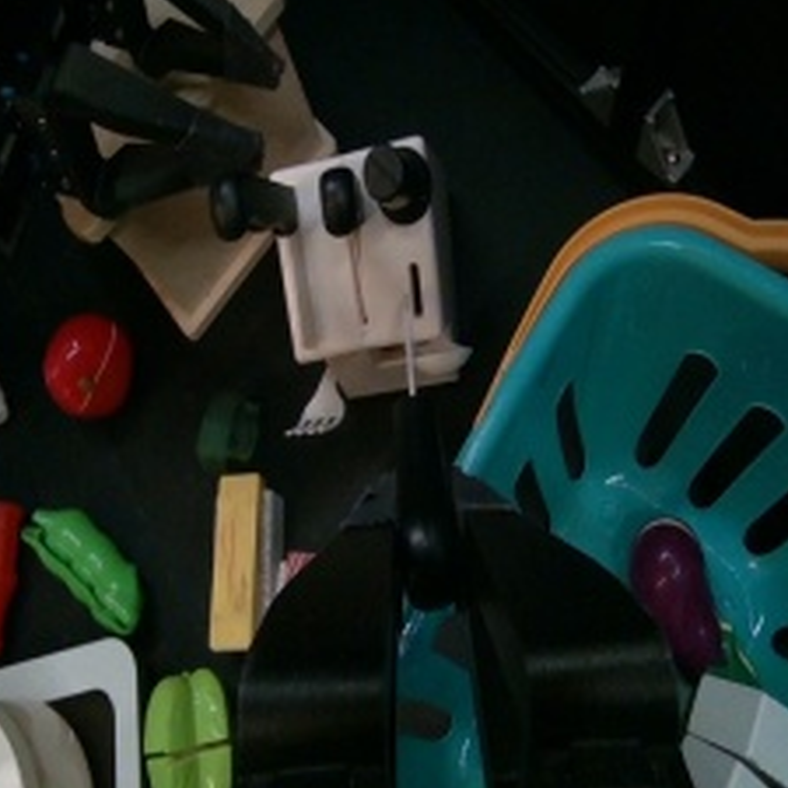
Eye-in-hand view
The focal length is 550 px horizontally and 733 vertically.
Question: If the robot turns its camera a little to the right, does the teal basket at 684,443 move toward the middle of the view?
Answer: Yes

Question: Where would you grab the green pod at 71,565, its left or right side, to pull it in toward the middle of the image?
Answer: Right

